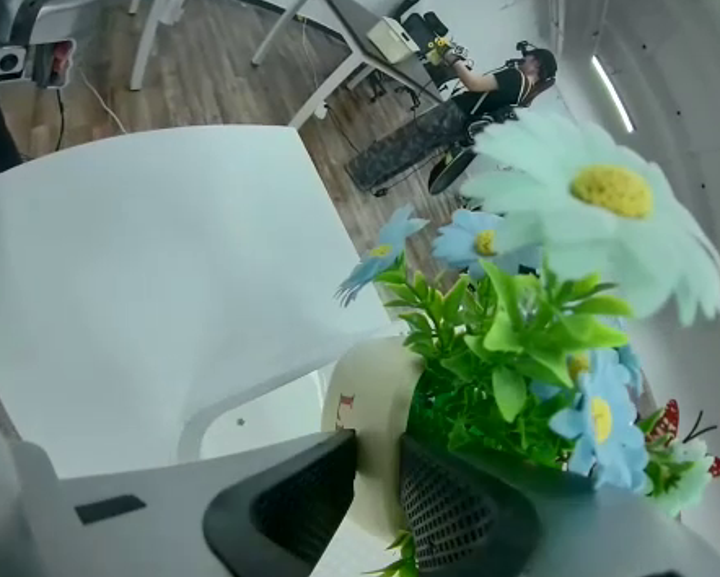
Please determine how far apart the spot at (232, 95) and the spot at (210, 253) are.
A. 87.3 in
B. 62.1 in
B
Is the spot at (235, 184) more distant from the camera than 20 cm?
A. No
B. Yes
B
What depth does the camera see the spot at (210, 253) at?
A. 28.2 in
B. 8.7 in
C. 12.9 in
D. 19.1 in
C
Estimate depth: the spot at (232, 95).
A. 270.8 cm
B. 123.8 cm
B
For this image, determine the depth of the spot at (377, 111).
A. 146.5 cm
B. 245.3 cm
B
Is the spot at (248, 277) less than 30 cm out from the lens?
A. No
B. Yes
A
